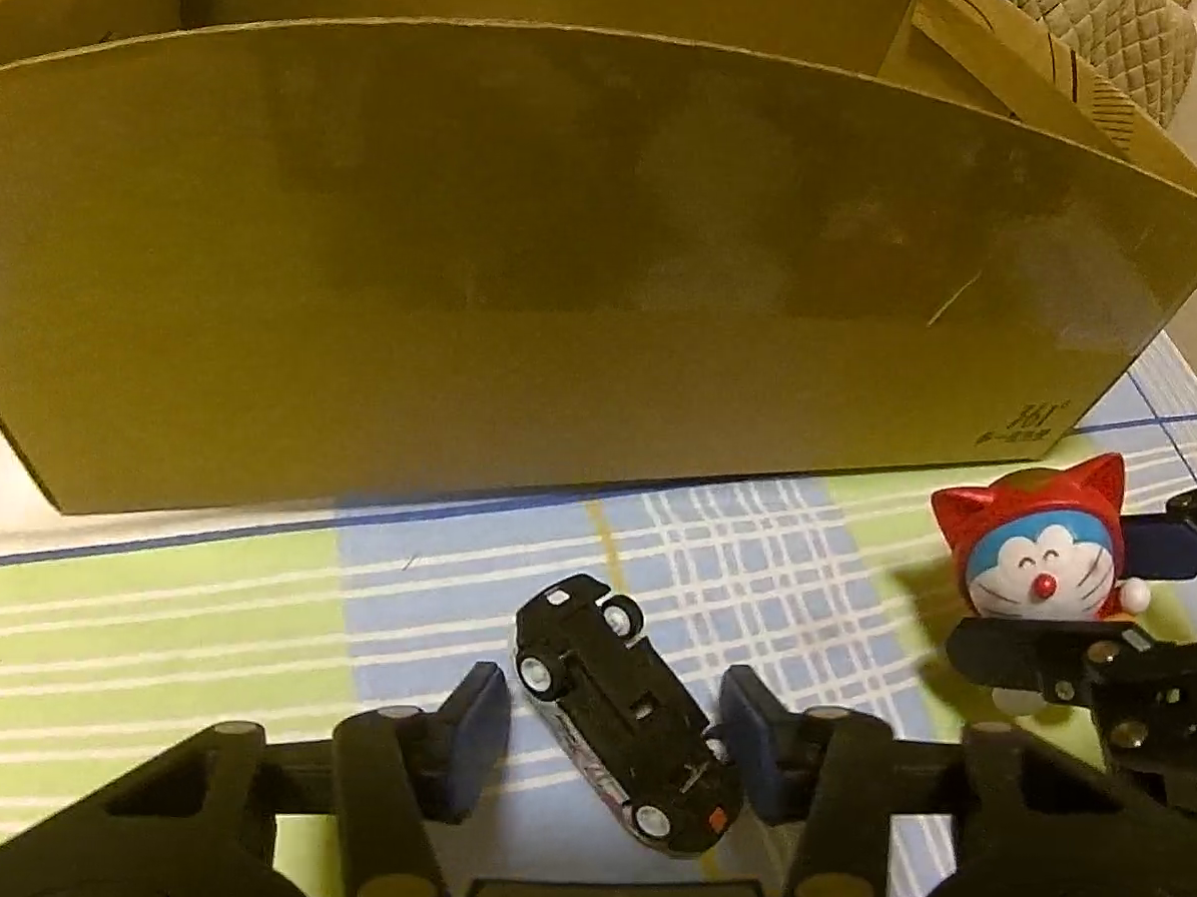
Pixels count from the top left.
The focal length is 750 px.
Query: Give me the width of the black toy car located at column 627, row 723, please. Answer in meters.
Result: about 0.028 meters
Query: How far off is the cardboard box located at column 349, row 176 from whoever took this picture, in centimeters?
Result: about 10.5 centimeters
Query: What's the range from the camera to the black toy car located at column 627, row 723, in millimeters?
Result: about 149 millimeters
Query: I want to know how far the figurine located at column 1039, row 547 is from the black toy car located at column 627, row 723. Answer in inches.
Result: about 4.0 inches
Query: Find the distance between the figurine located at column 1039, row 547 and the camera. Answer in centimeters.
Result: about 15.4 centimeters
